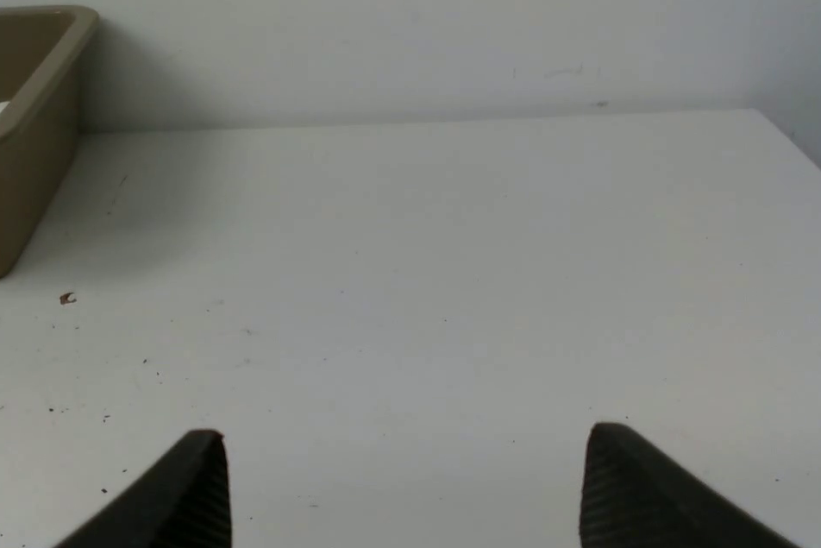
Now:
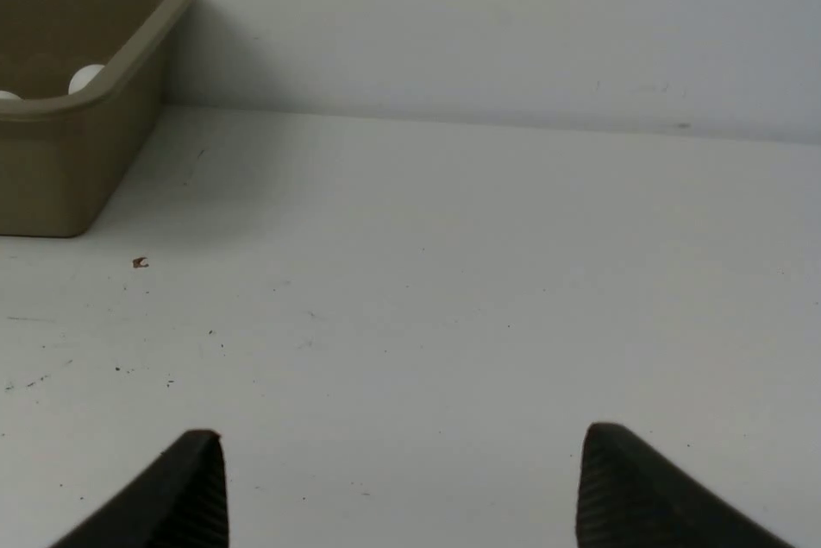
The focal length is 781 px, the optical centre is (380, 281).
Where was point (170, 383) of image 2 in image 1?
[107, 418]
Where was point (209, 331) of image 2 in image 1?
[145, 361]
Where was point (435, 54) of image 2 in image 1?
[352, 58]
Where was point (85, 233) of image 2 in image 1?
[8, 275]
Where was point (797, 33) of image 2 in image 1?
[699, 4]
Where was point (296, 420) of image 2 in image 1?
[239, 441]
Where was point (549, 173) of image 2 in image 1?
[476, 165]
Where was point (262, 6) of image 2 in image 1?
[171, 26]
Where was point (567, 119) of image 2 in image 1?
[488, 109]
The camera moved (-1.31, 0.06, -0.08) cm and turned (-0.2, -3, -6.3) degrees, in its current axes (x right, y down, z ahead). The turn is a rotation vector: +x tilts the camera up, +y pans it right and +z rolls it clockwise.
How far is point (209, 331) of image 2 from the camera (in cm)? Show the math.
In image 1: (145, 361)
Lens distortion: small
Corrected for the turn = (145, 361) rotated by (0.2, 3, 6.3) degrees = (182, 333)
Shift in x = 182 - 209 = -27 px
Pixels from centre = 182 - 380 = -198 px
Depth = (focal length * move right - pixels from centre * move ahead) / shift = (781 * (-1.31) - (-198) * (-0.08)) / (-27) = (-1023.11 - 15.84) / (-27) = -1038.95 / (-27) = 38.5 cm
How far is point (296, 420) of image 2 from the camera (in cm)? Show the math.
In image 1: (239, 441)
Lens distortion: small
Corrected for the turn = (239, 441) rotated by (0.2, 3, 6.3) degrees = (265, 423)
Shift in x = 265 - 296 = -31 px
Pixels from centre = 265 - 380 = -115 px
Depth = (focal length * move right - pixels from centre * move ahead) / shift = (781 * (-1.31) - (-115) * (-0.08)) / (-31) = (-1023.11 - 9.2) / (-31) = -1032.31 / (-31) = 33.3 cm
